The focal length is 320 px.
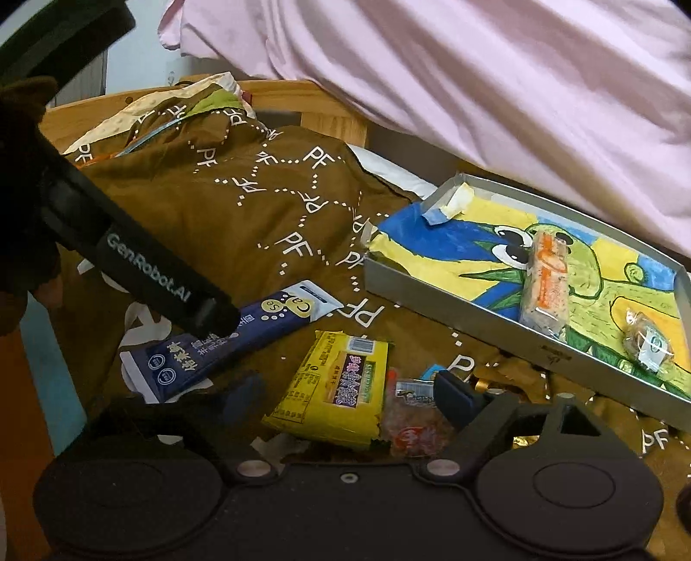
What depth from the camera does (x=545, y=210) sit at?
0.354 metres

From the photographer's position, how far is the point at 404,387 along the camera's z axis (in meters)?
0.191

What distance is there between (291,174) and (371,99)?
16.2 centimetres

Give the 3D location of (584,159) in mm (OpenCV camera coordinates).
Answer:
(282, -166, 284)

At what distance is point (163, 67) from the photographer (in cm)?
57.4

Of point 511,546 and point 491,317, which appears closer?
point 511,546

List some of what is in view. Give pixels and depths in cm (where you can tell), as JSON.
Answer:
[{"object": "yellow snack bar", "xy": [337, 384], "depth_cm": 16.5}, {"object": "long orange-and-white snack", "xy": [545, 287], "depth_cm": 22.6}, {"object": "small round wrapped snack", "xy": [646, 341]}]

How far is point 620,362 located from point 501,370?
4.66 inches

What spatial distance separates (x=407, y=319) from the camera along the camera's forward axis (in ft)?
0.823

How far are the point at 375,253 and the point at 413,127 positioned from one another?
235 millimetres

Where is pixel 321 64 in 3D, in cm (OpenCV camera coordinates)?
(-4.3, -35.2, 39.3)

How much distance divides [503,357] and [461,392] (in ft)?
0.438

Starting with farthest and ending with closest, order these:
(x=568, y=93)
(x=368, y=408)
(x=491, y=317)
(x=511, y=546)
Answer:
(x=568, y=93) > (x=491, y=317) > (x=368, y=408) > (x=511, y=546)

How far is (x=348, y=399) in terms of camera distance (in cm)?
15.4

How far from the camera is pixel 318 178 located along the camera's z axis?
360 mm

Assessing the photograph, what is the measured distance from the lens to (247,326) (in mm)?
211

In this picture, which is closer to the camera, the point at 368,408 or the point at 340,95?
the point at 368,408

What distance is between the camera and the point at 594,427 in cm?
6.6
